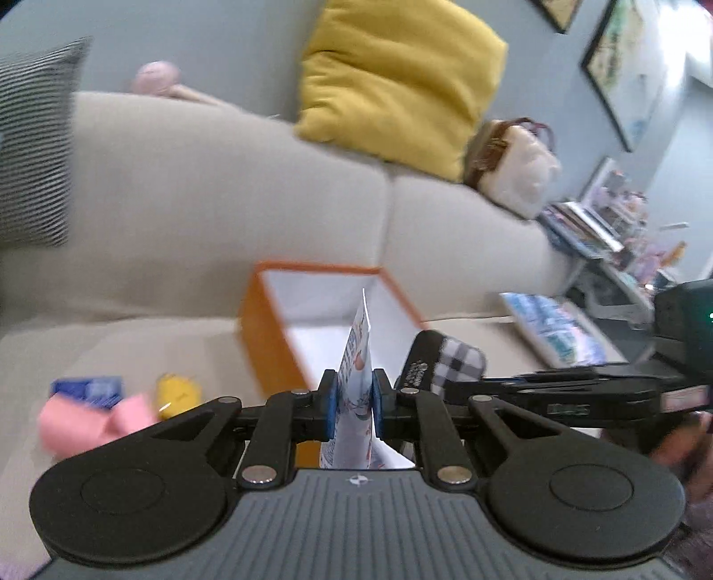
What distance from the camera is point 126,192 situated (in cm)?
32.9

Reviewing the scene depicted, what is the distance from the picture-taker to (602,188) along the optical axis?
3.727 ft

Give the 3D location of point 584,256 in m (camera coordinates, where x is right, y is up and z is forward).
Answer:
(0.773, 0.144, 0.956)

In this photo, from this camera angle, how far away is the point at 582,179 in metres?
1.093

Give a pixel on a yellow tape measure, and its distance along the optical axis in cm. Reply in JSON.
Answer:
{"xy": [176, 392], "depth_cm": 31.6}

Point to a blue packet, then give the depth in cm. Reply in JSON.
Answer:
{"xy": [89, 387], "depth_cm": 26.3}

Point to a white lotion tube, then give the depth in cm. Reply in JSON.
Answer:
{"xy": [356, 353], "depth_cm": 13.0}

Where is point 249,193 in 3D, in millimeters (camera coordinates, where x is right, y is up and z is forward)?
(-158, 146, 431)

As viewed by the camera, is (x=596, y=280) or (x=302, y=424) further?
(x=596, y=280)

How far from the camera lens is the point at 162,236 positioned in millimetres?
380

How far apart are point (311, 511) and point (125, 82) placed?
63.4 centimetres

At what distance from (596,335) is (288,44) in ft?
4.079

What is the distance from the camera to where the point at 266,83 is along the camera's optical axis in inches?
19.04

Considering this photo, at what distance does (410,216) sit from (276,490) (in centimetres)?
60.8

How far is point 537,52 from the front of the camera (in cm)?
63.2

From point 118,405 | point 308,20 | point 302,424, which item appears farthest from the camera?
point 308,20

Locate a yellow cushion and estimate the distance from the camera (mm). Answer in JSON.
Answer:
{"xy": [392, 84], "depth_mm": 491}

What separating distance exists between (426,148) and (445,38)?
23.4 cm

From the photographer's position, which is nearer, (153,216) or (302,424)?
(302,424)

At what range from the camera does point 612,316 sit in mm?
1104

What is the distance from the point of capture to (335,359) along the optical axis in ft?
1.620
